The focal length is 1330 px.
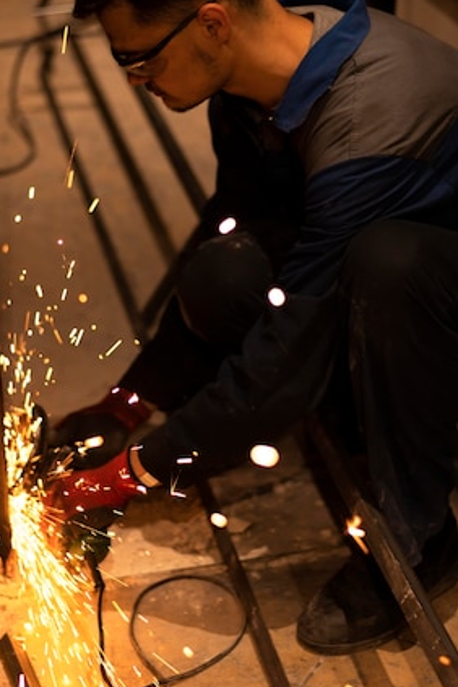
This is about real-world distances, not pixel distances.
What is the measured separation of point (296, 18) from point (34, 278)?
1.39 meters

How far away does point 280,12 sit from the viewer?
2.23 metres

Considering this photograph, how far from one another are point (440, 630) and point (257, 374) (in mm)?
517

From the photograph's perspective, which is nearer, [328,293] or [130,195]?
[328,293]

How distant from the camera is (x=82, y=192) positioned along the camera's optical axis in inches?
153

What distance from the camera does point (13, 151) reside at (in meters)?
4.10

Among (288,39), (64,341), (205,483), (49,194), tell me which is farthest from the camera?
(49,194)

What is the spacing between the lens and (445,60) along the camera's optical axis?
2.26 meters

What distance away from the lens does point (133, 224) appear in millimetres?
3721

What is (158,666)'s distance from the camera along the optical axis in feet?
7.55

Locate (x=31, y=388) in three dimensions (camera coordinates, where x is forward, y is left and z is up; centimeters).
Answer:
(297, 44, -10)

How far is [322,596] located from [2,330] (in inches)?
46.7

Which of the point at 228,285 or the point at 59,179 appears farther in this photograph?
the point at 59,179

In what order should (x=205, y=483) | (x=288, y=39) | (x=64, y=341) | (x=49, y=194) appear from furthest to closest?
(x=49, y=194) > (x=64, y=341) > (x=205, y=483) > (x=288, y=39)

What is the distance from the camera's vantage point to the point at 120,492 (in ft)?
7.82

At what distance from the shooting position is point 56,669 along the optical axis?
2.29m

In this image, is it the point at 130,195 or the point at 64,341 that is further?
the point at 130,195

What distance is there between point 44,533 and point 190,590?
289 millimetres

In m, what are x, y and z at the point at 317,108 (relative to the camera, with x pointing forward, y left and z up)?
(2.21, -0.15, 0.39)

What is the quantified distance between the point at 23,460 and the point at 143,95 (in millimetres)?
2016

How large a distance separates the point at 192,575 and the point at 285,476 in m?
0.33

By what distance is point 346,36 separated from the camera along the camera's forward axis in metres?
2.22

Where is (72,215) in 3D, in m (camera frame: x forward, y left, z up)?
(3.76, 0.45, 0.36)
